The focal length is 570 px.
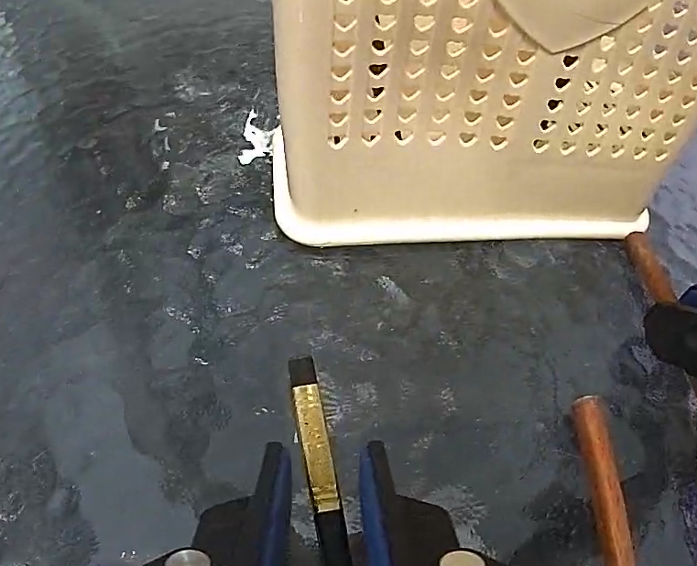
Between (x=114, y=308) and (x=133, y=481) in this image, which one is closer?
(x=133, y=481)

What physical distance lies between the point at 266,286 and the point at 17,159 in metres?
0.125

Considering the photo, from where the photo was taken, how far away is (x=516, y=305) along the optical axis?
0.538ft

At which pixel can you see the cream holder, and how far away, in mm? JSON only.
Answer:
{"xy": [513, 19], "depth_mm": 115}

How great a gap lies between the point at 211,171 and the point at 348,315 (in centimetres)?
7.7

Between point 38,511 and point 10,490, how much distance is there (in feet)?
0.034

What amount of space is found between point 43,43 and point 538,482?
0.310 metres

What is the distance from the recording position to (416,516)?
9.2cm

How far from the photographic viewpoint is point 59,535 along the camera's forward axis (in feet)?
0.370

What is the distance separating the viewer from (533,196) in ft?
0.547

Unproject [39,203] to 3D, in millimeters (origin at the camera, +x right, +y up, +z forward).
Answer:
(-111, 30, 180)

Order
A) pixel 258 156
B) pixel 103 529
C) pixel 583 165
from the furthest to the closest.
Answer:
pixel 258 156, pixel 583 165, pixel 103 529

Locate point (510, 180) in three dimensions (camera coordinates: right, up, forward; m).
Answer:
(0.048, 0.031, 0.161)

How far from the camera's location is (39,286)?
0.157 meters

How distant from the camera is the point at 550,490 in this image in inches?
5.08

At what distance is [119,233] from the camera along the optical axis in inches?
6.79

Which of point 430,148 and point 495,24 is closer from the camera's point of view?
point 495,24

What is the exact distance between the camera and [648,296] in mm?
170

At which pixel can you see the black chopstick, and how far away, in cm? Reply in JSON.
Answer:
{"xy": [321, 477], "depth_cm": 12.4}
